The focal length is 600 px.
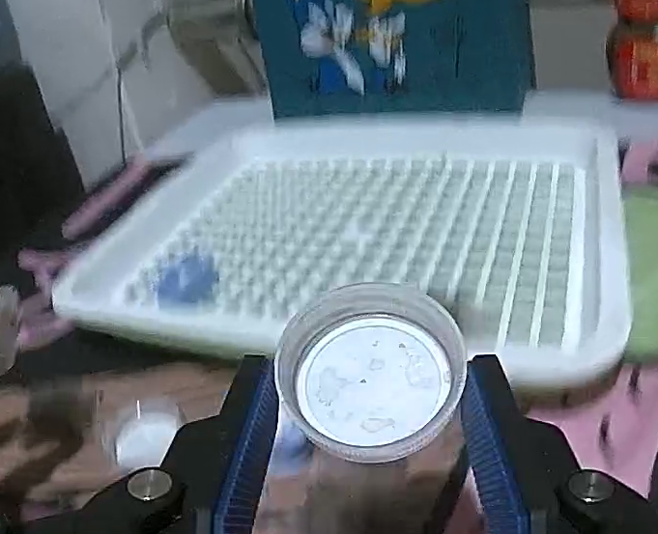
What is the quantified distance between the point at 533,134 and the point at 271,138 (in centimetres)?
22.0

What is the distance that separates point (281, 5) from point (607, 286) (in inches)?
17.35

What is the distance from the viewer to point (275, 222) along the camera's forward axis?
410 millimetres

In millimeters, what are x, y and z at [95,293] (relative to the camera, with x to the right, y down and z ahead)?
(-150, 18, 360)

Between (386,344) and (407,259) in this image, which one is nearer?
(386,344)

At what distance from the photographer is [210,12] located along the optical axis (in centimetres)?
67.3

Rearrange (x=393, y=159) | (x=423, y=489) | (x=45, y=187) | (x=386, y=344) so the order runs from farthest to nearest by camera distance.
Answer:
(x=45, y=187) > (x=393, y=159) > (x=423, y=489) > (x=386, y=344)

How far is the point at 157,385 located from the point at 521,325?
0.192 metres

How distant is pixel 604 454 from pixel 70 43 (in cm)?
67.6

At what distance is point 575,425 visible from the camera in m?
0.232

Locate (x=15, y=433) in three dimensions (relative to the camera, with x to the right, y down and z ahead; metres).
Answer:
(-0.175, 0.095, 0.291)

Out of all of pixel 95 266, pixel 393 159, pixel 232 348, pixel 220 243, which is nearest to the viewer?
pixel 232 348

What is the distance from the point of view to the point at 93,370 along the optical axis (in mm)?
327

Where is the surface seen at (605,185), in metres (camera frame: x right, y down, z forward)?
(0.163, -0.046, 0.323)

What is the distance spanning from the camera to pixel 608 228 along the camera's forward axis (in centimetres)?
28.6

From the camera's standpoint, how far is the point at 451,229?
0.362 m

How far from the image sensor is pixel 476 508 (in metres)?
0.211

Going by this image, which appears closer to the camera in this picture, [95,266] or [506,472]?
[506,472]

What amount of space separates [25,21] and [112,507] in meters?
0.733

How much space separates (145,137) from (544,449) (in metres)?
0.667

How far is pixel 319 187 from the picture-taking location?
44.3cm

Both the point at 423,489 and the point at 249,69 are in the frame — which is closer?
the point at 423,489

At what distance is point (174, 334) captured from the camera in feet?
0.944
